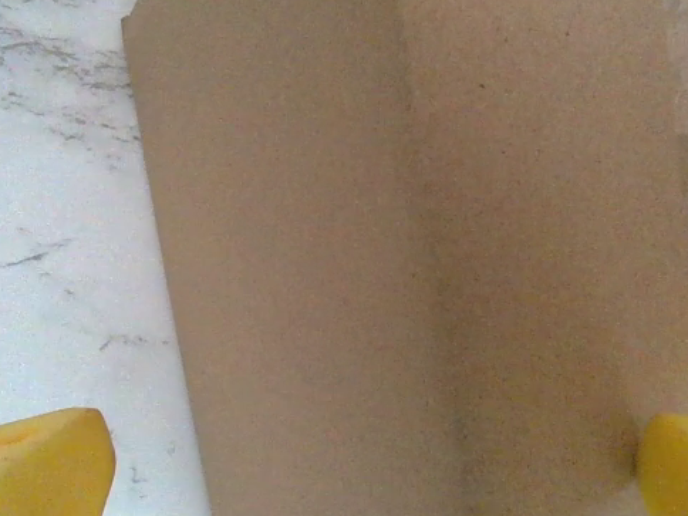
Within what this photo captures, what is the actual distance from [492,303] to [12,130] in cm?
18.5

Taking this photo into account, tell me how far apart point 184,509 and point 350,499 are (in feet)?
0.455

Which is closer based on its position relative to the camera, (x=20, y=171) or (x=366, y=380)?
(x=366, y=380)

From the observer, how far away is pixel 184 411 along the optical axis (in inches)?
8.76

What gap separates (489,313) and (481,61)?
0.035m

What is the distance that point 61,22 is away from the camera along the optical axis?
7.98 inches

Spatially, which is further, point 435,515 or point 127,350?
point 127,350

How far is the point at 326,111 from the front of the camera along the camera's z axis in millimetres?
92

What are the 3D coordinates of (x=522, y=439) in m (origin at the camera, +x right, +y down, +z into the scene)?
(0.027, 0.027, 0.082)

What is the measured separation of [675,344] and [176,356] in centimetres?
17.7

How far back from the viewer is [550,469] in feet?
0.277

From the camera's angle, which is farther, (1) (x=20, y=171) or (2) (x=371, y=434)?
(1) (x=20, y=171)

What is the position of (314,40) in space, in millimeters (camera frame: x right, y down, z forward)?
(-5, -35, 91)

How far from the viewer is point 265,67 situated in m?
0.109

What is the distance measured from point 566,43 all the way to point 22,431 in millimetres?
100

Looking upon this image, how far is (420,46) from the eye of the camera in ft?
0.242

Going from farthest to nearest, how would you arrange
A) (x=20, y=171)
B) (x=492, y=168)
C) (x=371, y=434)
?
(x=20, y=171) → (x=371, y=434) → (x=492, y=168)

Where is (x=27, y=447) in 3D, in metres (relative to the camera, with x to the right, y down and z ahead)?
(-0.044, 0.026, 0.078)

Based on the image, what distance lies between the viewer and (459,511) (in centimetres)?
8.0

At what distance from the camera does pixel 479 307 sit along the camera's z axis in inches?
3.07

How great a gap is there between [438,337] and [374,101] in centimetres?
3.5

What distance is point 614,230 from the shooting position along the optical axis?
0.292 feet

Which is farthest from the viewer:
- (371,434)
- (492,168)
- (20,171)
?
(20,171)
